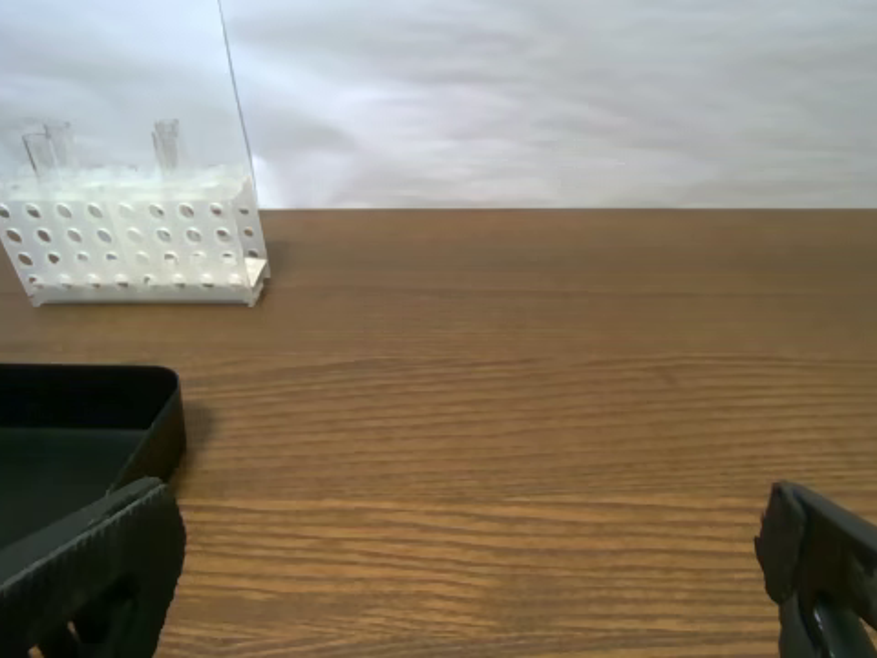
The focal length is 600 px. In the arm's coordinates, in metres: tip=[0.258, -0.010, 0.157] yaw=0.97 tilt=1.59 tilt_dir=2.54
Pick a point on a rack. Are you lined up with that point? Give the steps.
Rack: pixel (128, 238)
Where the gripper would land, going straight down: below the picture
Offset right in the picture ≈ -0.273 m
Offset up in the picture ≈ 0.319 m
Picture right, in the arm's axes = (cos(yaw), sin(yaw)) = (cos(0.97), sin(0.97)) = (0.565, 0.825)
Picture up, in the arm's axes = (-sin(yaw), cos(yaw)) = (-0.825, 0.565)
Move = offset right * picture right + offset up * picture up = -0.273 * (0.565, 0.825) + 0.319 * (-0.825, 0.565) = (-0.417, -0.045) m
Goal = tip + move = (0.258, -0.010) + (-0.417, -0.045) = (-0.159, -0.055) m
Length of the move = sqrt((-0.417)^2 + (-0.045)^2) = 0.419 m
Lined up (within 0.02 m)? 0.419 >= 0.02, so no
